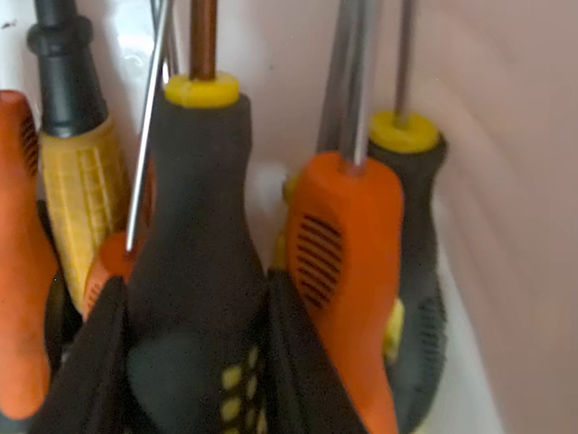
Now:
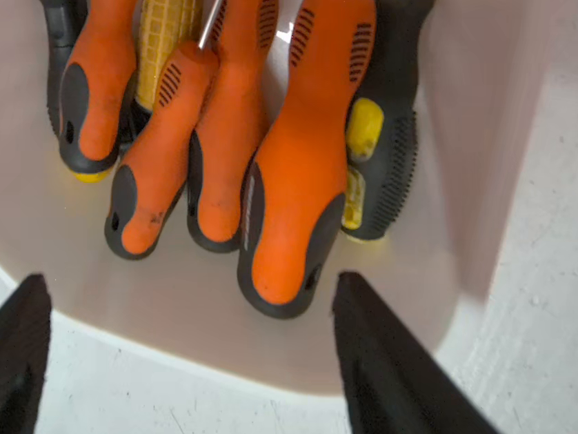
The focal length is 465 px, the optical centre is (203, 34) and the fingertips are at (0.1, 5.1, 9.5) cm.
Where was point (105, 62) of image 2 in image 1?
[5, 290]
